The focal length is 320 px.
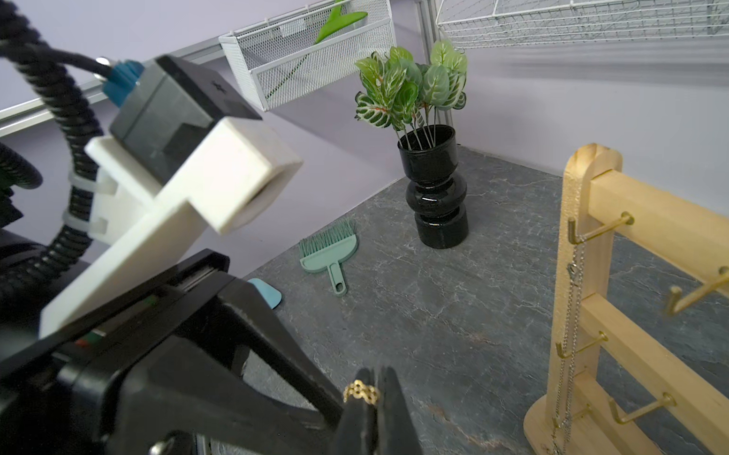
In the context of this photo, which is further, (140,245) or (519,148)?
(519,148)

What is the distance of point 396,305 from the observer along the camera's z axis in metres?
0.490

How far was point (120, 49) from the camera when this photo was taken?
0.479 metres

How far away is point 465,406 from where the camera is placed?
0.358 m

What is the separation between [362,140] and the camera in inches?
29.09

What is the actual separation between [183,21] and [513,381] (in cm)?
67.7

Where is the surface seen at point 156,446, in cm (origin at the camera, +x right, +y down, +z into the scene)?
(-6.1, 5.9, 9.7)

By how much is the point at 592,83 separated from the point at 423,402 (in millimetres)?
531

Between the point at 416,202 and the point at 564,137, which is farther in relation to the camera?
the point at 564,137

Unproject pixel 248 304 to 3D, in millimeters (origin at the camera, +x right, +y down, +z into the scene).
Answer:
(-49, 30, 138)

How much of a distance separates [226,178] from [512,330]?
1.362ft

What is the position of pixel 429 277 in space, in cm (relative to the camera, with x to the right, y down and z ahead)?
(10.7, 7.4, 51.3)

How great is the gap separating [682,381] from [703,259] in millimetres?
84

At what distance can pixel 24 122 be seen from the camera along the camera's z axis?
0.446m

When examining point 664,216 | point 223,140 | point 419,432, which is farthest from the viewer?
point 419,432

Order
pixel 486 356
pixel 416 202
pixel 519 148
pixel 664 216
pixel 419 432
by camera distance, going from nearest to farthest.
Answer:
pixel 664 216 < pixel 419 432 < pixel 486 356 < pixel 416 202 < pixel 519 148

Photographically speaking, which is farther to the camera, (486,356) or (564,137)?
(564,137)

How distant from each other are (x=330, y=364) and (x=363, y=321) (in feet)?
0.244

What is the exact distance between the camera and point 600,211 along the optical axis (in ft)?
0.516

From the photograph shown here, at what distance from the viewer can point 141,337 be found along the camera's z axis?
0.103 meters

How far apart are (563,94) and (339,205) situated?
0.502 m

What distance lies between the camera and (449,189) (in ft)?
1.641

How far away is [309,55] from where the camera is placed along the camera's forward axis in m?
0.475
